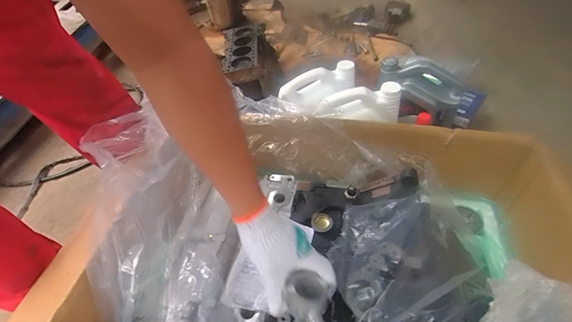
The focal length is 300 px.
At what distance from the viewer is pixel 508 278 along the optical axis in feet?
1.389

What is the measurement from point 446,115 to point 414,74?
0.520 ft

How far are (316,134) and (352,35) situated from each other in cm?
114.8

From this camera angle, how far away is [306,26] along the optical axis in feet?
5.534

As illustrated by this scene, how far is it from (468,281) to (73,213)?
109.7cm

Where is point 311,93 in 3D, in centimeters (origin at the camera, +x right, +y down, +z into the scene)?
(7.2, -19.3, 86.8)

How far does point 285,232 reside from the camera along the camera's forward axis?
42.4 centimetres

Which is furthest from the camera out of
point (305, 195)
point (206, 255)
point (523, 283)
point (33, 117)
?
point (33, 117)

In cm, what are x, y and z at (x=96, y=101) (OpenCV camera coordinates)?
(-37.4, -11.7, 60.0)

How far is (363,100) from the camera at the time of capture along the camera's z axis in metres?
0.765

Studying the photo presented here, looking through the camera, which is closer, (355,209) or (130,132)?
(355,209)

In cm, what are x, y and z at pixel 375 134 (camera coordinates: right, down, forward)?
(17.9, -5.3, 60.9)

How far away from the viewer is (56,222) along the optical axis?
95.9 cm

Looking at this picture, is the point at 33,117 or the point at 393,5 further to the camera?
the point at 393,5

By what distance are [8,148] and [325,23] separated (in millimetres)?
1493

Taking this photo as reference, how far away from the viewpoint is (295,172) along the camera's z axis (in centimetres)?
68.3

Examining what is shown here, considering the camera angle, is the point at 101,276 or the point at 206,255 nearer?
the point at 101,276

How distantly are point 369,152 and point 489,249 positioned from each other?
28.6 cm

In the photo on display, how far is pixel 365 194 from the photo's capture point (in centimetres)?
61.4

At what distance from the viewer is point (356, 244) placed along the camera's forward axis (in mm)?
515

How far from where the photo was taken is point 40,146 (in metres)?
1.121

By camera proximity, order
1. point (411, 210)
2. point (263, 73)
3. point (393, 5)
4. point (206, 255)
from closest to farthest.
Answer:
point (411, 210)
point (206, 255)
point (263, 73)
point (393, 5)

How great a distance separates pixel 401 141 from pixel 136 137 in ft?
1.828
